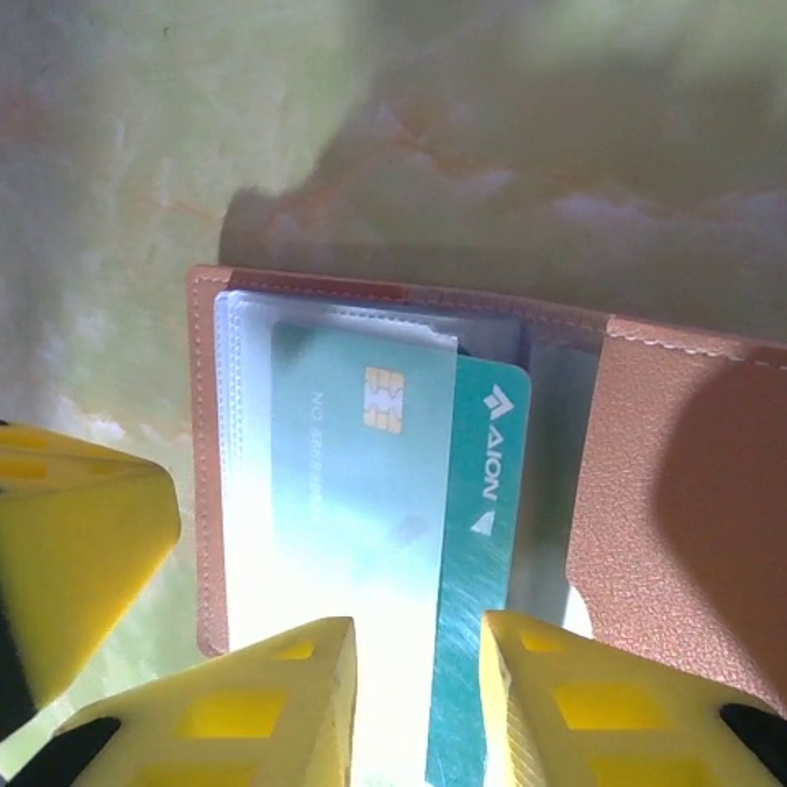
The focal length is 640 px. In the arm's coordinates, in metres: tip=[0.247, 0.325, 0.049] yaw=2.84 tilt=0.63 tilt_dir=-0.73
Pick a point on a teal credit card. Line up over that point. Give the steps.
Teal credit card: pixel (491, 402)
Spot straight below the gripper: (490, 580)
Gap right in the picture ≈ 0.000 m
Gap up in the picture ≈ 0.033 m
Picture right, in the arm's axes = (cos(yaw), sin(yaw)) = (cos(2.84), sin(2.84)) = (-0.955, 0.297)
Picture up, in the arm's axes = (-sin(yaw), cos(yaw)) = (-0.297, -0.955)
Move = gap right * picture right + gap up * picture up = 0.000 * (-0.955, 0.297) + 0.033 * (-0.297, -0.955) = (-0.010, -0.032) m
Goal = tip + move = (0.247, 0.325) + (-0.010, -0.032) = (0.237, 0.293) m
Length of the move = sqrt((-0.010)^2 + (-0.032)^2) = 0.034 m
Already lined up (within 0.02 m)? 0.034 >= 0.02, so no
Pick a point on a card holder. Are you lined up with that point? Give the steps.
Card holder: pixel (735, 476)
Spot straight below the gripper: (490, 580)
Gap right in the picture ≈ 0.036 m
Gap up in the picture ≈ 0.023 m
Picture right, in the arm's axes = (cos(yaw), sin(yaw)) = (cos(2.84), sin(2.84)) = (-0.955, 0.297)
Picture up, in the arm's axes = (-sin(yaw), cos(yaw)) = (-0.297, -0.955)
Move = gap right * picture right + gap up * picture up = 0.036 * (-0.955, 0.297) + 0.023 * (-0.297, -0.955) = (-0.041, -0.011) m
Goal = tip + move = (0.247, 0.325) + (-0.041, -0.011) = (0.206, 0.314) m
Length of the move = sqrt((-0.041)^2 + (-0.011)^2) = 0.042 m
Lined up (within 0.02 m)? 0.042 >= 0.02, so no
